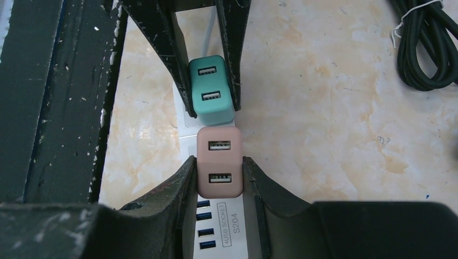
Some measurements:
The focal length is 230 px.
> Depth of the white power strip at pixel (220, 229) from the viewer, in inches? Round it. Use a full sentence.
Looking through the camera, the white power strip at pixel (220, 229) is about 8 inches away.
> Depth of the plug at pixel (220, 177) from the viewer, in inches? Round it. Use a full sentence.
Looking through the camera, the plug at pixel (220, 177) is about 5 inches away.
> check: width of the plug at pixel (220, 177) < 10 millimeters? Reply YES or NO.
NO
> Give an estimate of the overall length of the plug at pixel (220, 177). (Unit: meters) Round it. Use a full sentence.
The maximum extent of the plug at pixel (220, 177) is roughly 0.04 meters.
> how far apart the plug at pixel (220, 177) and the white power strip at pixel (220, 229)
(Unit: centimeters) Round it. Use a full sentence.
The distance of the plug at pixel (220, 177) from the white power strip at pixel (220, 229) is about 9 centimeters.
